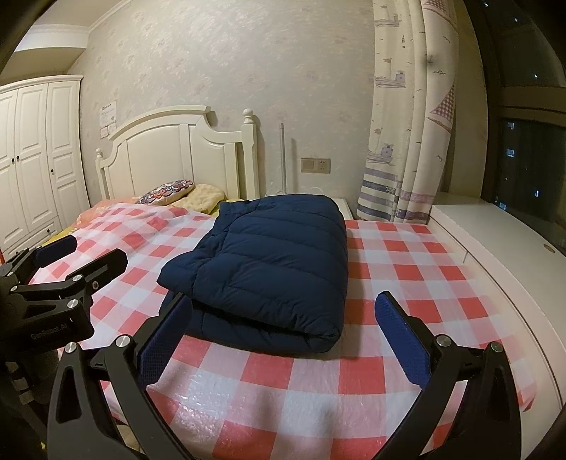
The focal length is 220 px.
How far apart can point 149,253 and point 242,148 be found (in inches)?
36.25

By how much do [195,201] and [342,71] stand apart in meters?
1.089

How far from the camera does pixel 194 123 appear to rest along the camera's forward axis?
1153 mm

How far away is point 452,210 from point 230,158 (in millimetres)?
1156

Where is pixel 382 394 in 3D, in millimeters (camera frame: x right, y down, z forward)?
(110, 180, 176)

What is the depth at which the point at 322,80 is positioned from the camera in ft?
3.223

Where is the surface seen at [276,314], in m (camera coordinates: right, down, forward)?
(-0.009, 0.093, 0.238)

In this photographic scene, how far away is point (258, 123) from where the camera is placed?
45.49 inches

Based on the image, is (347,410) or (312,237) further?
(312,237)

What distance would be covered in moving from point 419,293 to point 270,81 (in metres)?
1.245

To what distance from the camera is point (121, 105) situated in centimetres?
117.0

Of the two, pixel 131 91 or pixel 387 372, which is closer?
pixel 387 372

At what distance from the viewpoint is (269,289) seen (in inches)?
9.96

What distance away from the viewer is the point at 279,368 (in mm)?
226

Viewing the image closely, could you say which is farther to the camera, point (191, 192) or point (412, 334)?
point (191, 192)

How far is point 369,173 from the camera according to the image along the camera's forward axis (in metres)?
0.921

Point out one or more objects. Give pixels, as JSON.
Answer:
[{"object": "dark window", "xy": [531, 166]}, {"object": "white wardrobe", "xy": [32, 159]}]

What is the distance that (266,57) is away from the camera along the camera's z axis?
0.962m
